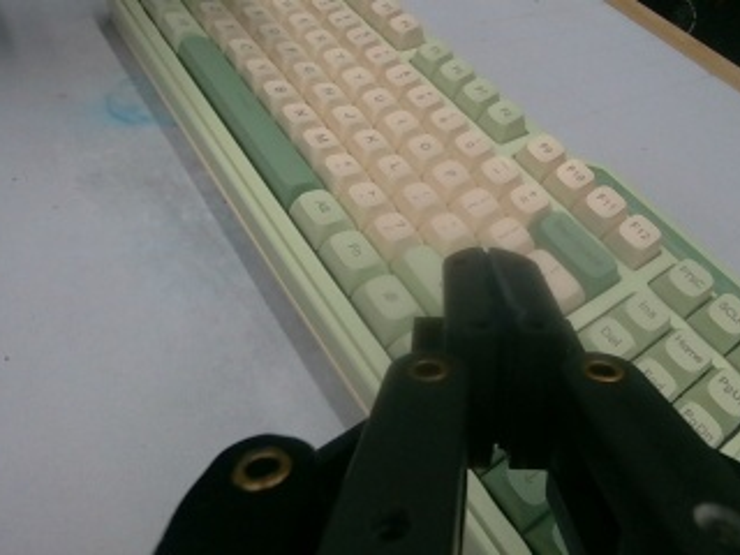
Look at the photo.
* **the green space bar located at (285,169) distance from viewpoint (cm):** 19.9
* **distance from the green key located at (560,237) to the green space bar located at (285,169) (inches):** 4.4
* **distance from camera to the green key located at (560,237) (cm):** 19.7
